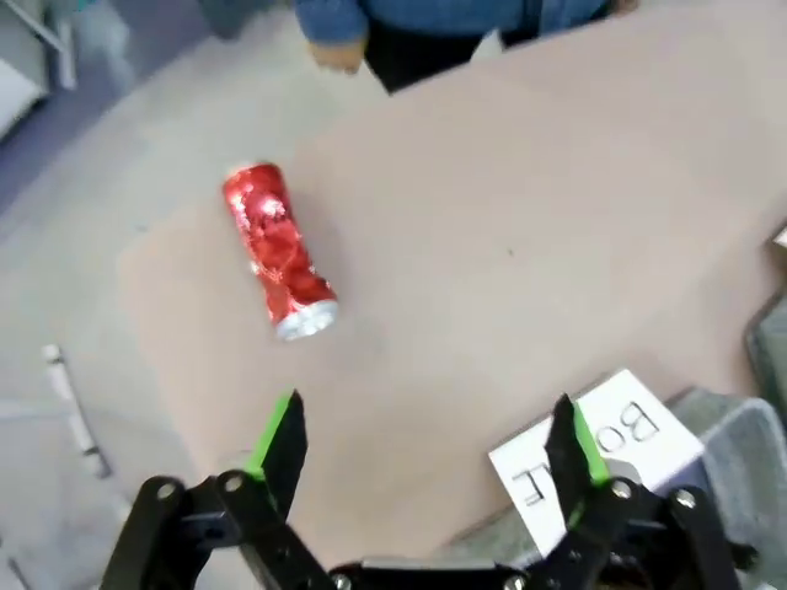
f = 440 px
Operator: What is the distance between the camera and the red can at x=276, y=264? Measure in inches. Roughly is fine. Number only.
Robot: 12
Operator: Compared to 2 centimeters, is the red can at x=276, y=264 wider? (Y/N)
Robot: Y.
